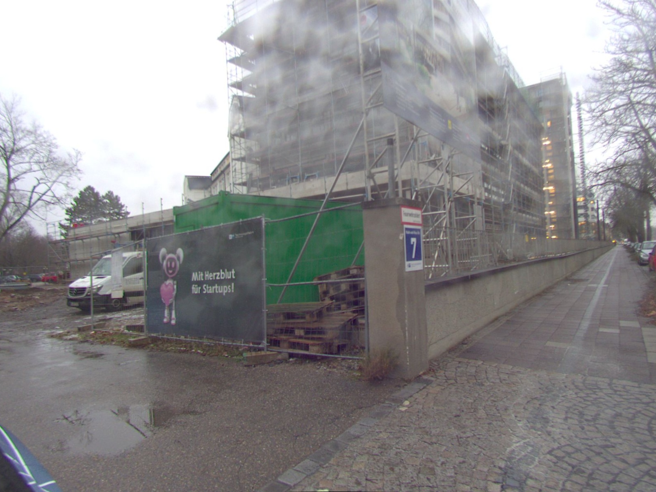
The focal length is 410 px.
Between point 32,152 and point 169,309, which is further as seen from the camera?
point 32,152

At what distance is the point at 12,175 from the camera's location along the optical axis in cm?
2531

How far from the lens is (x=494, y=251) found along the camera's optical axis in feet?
27.1

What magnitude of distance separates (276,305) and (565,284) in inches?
461

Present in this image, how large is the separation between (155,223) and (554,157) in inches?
2466

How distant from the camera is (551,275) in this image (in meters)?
13.6

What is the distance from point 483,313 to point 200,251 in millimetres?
4842

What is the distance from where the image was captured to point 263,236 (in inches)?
224

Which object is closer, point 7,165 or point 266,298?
point 266,298

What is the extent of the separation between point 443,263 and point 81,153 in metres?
27.2

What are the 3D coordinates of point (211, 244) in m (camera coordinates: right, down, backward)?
(-1.87, -0.02, -6.60)

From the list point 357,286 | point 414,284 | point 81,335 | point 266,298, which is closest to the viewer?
point 414,284

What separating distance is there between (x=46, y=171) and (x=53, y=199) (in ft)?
11.6

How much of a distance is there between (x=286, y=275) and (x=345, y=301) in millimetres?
2054

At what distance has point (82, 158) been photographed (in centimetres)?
2624

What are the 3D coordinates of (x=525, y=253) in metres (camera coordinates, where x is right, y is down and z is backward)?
(5.31, 0.20, -10.86)

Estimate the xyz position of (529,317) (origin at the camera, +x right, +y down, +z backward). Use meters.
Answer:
(3.92, 1.35, -7.86)

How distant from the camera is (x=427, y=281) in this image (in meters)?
4.57

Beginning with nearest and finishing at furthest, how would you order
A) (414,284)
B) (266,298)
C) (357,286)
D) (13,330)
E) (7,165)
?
(414,284)
(266,298)
(357,286)
(13,330)
(7,165)

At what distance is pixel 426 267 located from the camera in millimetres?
4675

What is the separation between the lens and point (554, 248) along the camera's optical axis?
15.5 m

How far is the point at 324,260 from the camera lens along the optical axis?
32.2 ft

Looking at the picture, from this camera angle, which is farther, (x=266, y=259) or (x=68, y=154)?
(x=68, y=154)
